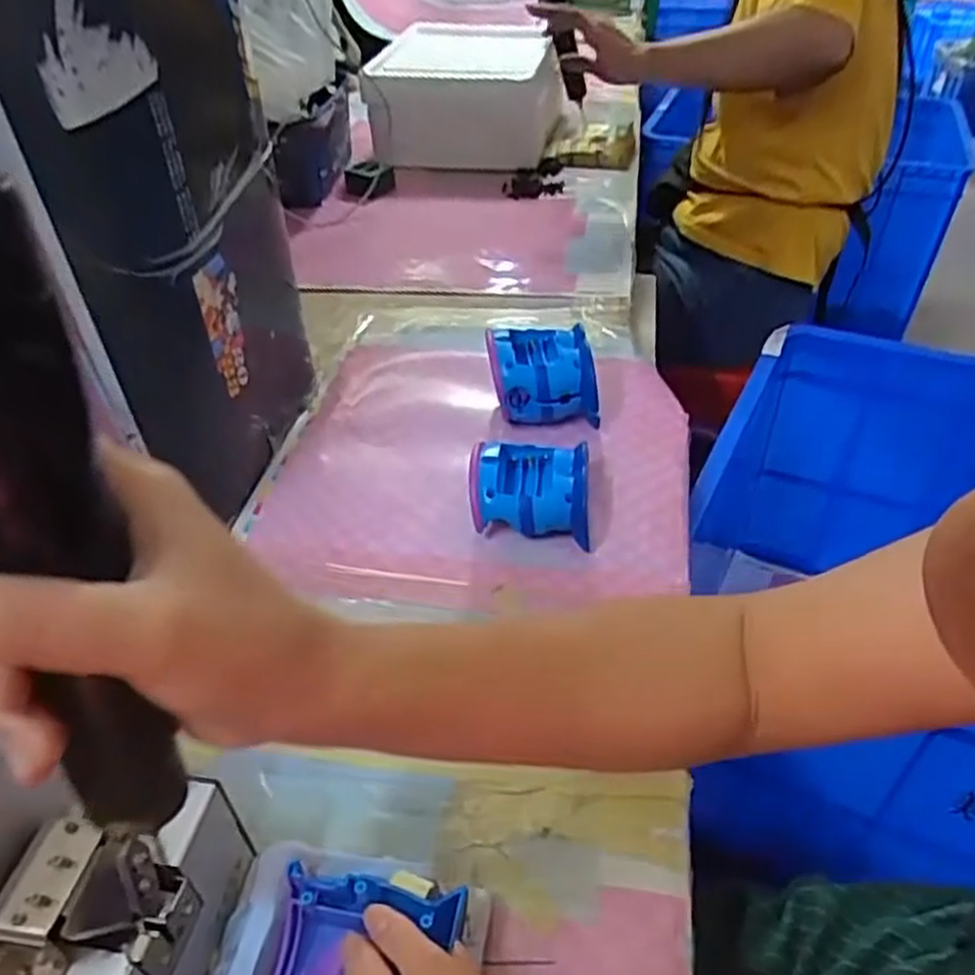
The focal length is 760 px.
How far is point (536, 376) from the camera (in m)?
0.602
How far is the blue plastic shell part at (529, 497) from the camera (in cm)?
54.5
